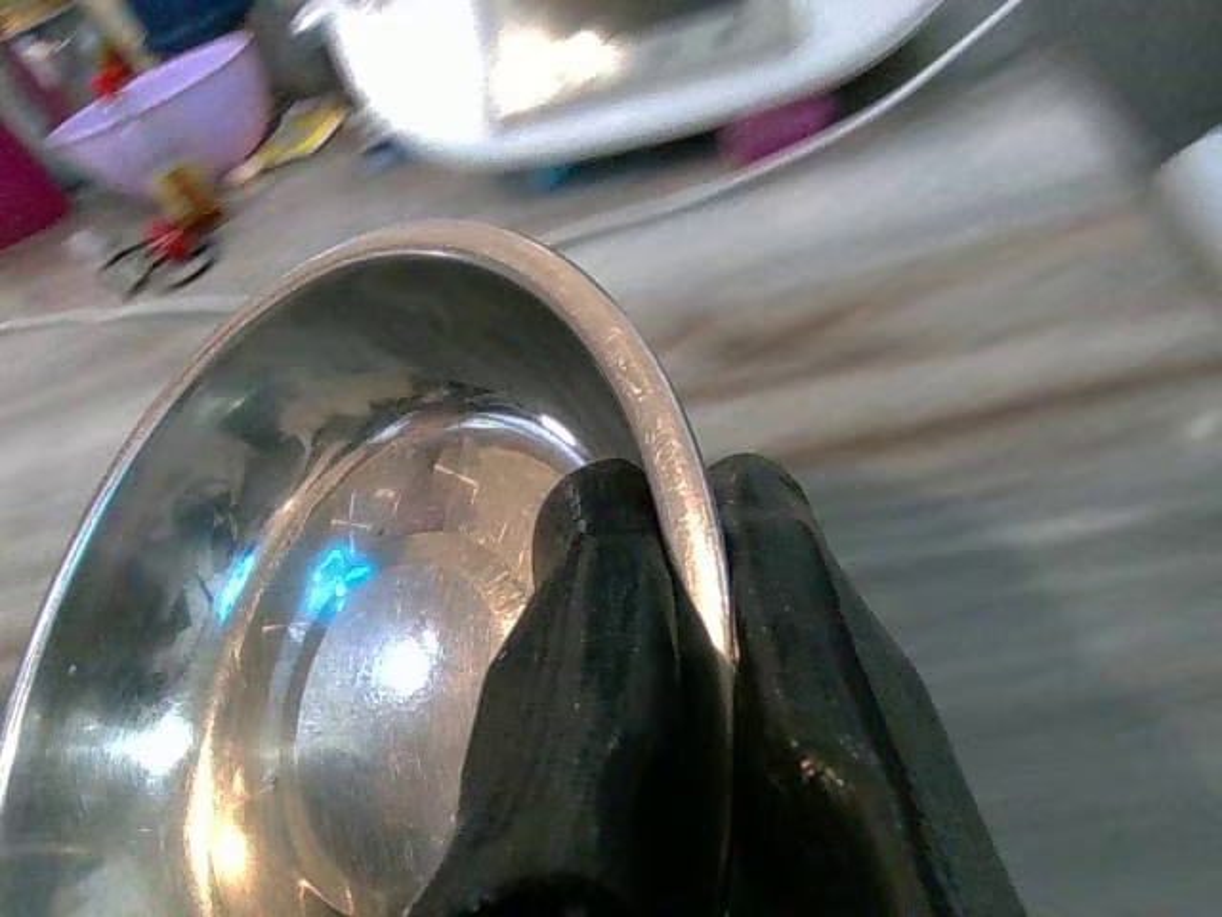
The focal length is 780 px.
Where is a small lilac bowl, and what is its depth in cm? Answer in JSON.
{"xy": [197, 109], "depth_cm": 43.1}
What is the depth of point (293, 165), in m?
0.45
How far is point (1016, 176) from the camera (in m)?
0.20
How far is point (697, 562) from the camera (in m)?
0.07
